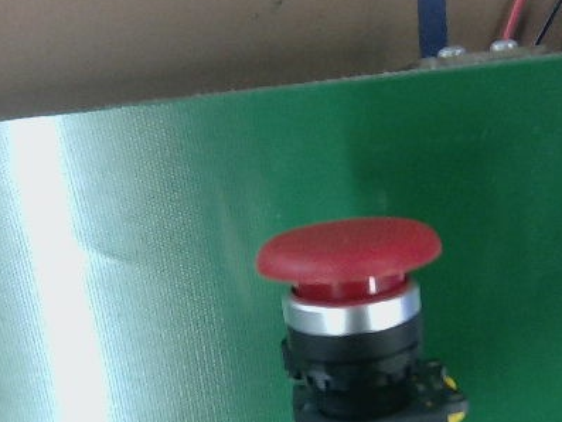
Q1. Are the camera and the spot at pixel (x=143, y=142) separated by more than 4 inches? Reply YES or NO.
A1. YES

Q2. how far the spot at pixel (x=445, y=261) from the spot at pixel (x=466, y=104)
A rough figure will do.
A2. about 2 inches

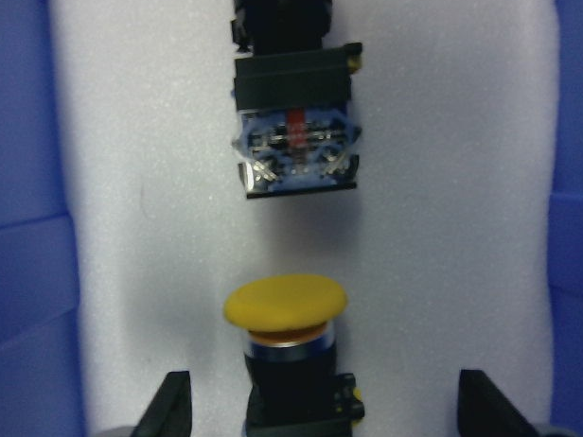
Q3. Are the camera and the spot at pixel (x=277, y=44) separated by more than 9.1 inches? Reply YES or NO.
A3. NO

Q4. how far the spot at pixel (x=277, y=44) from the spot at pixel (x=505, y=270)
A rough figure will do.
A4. about 4 inches

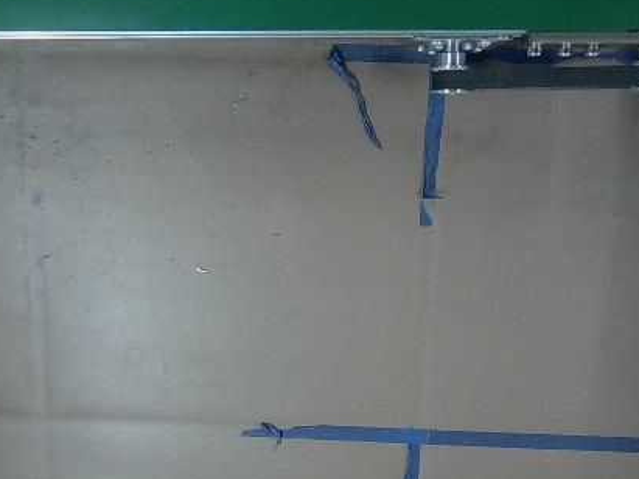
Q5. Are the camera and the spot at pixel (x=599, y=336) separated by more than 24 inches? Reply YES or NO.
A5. NO

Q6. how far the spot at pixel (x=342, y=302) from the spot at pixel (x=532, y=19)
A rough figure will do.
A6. about 8 inches

